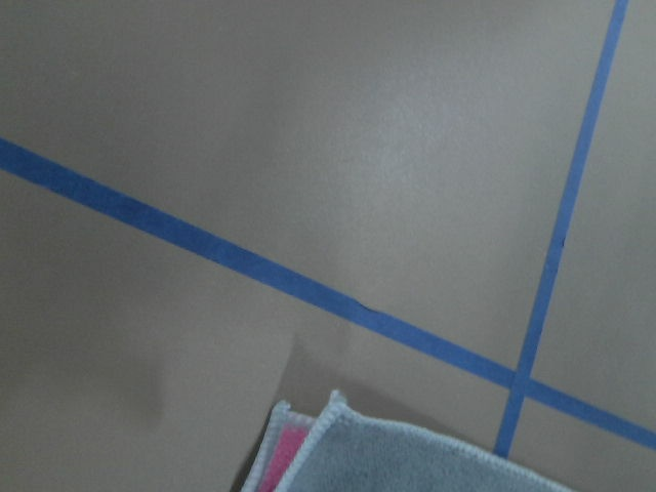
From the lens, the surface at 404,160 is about 9.1 in away.
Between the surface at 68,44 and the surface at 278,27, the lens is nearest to the surface at 68,44.
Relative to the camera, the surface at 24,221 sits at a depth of 6.8 in.
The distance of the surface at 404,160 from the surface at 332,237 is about 2.1 in.
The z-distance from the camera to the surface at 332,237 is 8.5 in.
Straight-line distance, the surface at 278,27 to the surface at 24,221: 5.2 in.
